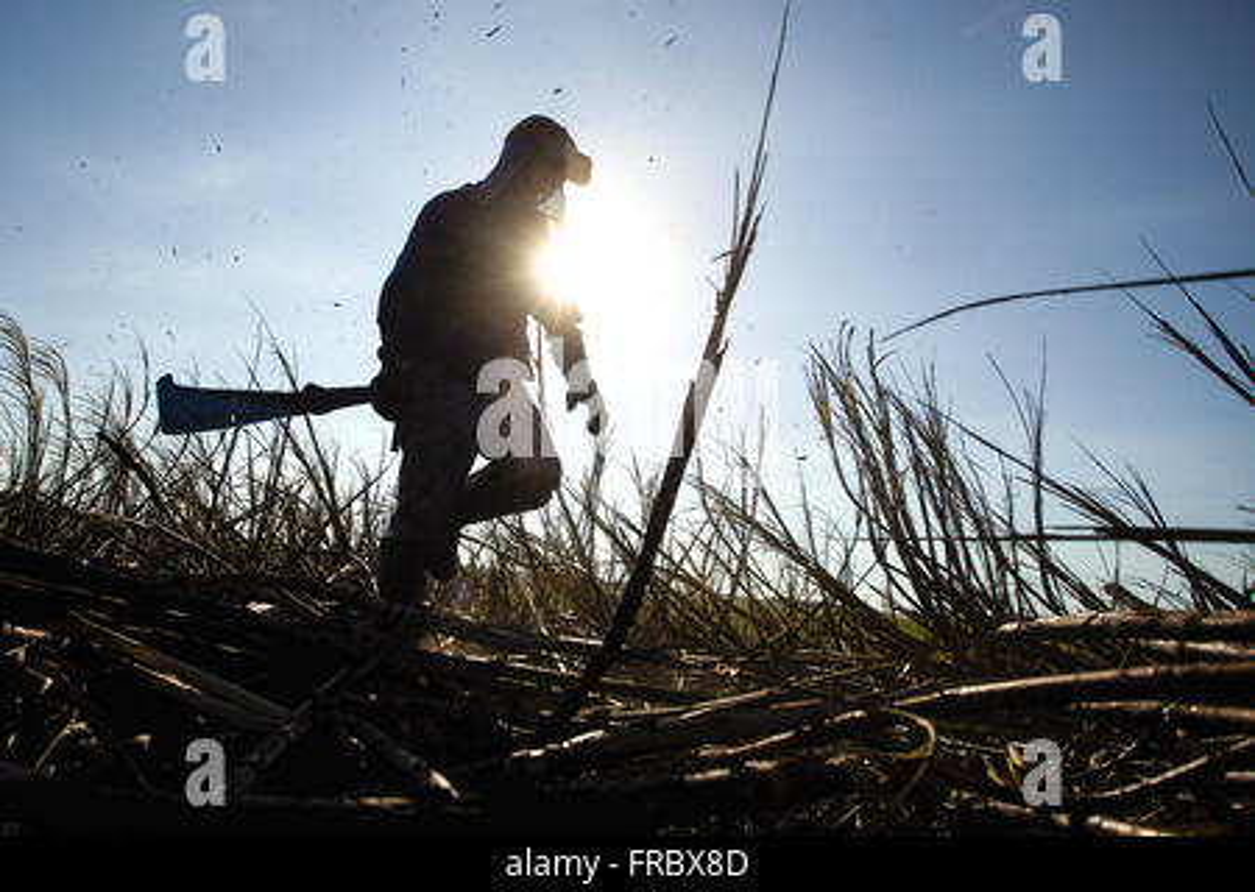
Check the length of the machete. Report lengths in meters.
I make the machete about 0.65 m.

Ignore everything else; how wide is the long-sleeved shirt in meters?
The long-sleeved shirt: about 0.58 m.

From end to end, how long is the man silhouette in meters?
1.65 m or so.

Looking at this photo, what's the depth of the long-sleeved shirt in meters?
The long-sleeved shirt sits about 2.80 m away.

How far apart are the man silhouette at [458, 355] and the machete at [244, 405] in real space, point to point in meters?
Around 0.67 m.

